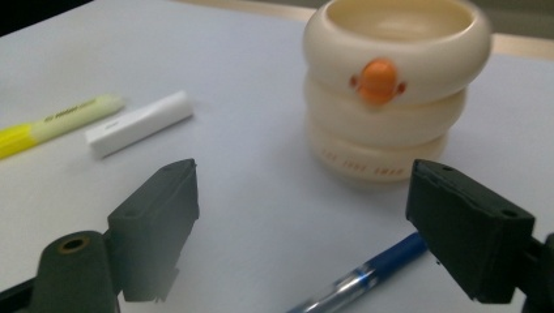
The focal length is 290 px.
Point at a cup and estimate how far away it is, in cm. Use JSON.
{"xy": [392, 98], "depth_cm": 14.1}
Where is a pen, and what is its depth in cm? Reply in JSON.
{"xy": [365, 274], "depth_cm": 14.7}
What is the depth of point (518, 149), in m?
0.209
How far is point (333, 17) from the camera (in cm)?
17.0
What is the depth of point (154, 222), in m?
0.067
